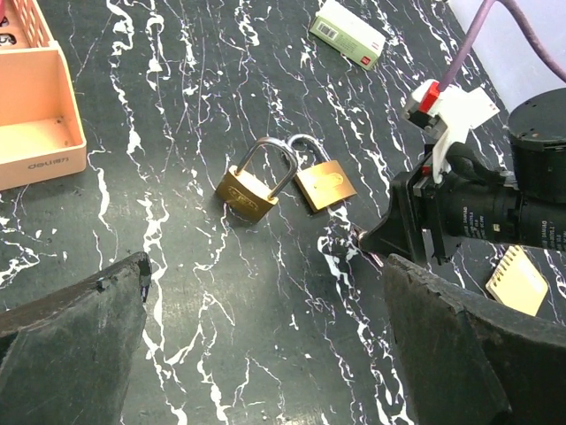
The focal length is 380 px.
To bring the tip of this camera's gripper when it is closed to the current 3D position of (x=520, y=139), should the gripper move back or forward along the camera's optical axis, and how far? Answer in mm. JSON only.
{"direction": "forward", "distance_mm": 98}

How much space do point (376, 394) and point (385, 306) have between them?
95 millimetres

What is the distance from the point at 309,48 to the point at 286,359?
1.455 feet

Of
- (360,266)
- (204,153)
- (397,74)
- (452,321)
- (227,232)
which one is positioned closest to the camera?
(452,321)

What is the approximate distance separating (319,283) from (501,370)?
34.4 cm

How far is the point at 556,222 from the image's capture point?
0.275 m

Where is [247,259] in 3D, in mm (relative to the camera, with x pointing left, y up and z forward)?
(37, -48, 389)

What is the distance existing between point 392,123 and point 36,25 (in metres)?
0.463

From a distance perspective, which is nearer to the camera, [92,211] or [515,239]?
[515,239]

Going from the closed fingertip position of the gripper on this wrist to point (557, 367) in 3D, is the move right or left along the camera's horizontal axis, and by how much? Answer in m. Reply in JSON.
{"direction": "right", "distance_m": 0.049}

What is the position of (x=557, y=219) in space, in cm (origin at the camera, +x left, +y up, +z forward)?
(-19.5, -0.5, 27.4)

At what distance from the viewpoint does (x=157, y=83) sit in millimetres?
431

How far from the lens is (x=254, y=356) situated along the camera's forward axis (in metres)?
0.351

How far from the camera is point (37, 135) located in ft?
1.129

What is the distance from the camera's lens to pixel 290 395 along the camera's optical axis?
0.351 m

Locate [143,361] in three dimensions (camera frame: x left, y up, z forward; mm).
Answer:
(115, -123, 310)

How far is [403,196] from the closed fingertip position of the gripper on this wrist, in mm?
212

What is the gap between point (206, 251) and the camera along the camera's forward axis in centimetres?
37.3

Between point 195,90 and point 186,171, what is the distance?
11.2cm

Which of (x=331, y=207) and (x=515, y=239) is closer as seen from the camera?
(x=515, y=239)

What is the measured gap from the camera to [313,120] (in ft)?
1.687

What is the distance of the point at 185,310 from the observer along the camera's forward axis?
13.43 inches

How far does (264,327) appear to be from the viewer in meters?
0.367

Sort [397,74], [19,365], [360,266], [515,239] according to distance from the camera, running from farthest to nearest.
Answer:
[397,74], [360,266], [515,239], [19,365]

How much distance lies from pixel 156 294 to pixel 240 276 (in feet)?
0.268

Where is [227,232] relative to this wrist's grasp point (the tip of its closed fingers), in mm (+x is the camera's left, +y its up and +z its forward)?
(50, -1, 243)

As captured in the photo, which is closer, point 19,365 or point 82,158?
point 19,365
